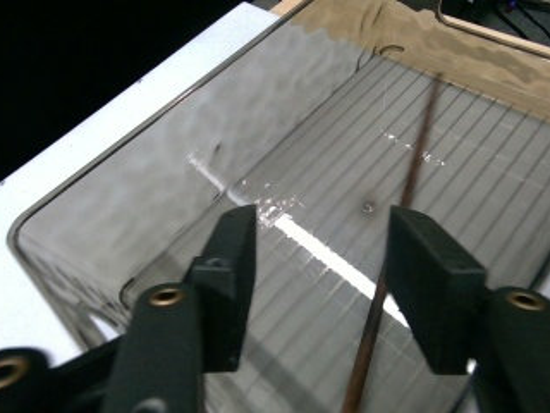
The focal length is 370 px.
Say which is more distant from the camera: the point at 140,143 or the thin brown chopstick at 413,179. Farther: the thin brown chopstick at 413,179
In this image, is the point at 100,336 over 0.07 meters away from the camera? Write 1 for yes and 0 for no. 1
